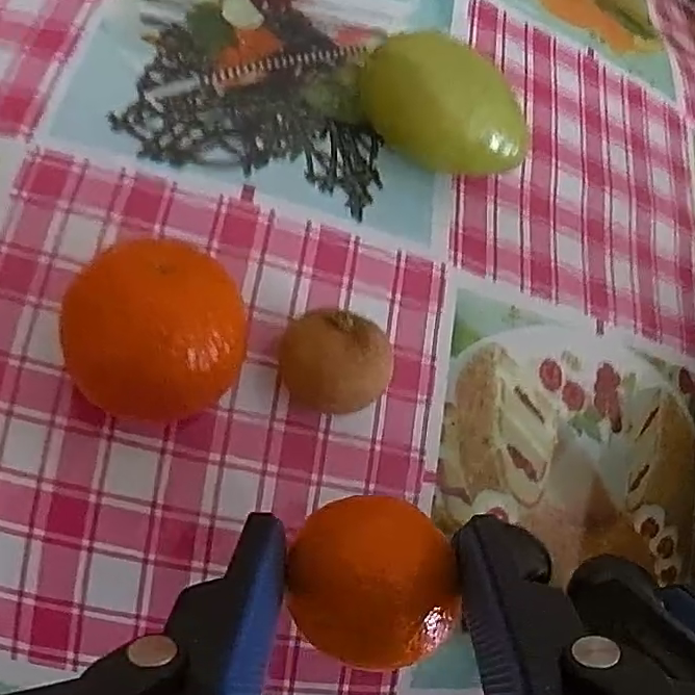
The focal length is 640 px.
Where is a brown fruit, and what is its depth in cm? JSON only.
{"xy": [336, 360], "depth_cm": 14.4}
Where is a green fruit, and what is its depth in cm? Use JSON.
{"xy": [443, 104], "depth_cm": 16.4}
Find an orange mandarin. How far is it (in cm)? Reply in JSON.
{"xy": [370, 591], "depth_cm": 11.3}
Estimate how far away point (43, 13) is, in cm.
15.4
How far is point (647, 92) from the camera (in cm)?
25.9
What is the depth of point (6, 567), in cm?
12.3
